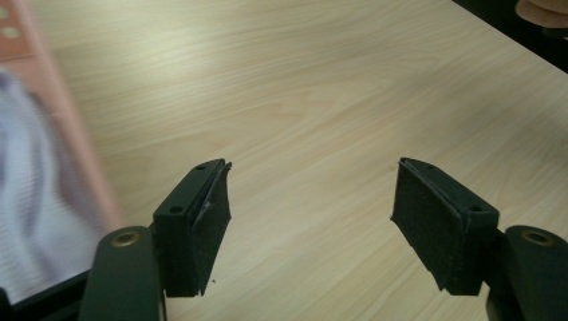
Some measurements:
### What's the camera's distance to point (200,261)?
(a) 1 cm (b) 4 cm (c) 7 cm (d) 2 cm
c

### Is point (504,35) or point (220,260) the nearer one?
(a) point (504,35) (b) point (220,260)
b

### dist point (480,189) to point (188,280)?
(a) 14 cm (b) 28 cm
b

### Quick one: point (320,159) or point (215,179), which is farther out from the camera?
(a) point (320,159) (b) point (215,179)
a

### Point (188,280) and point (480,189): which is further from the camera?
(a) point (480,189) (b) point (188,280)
a

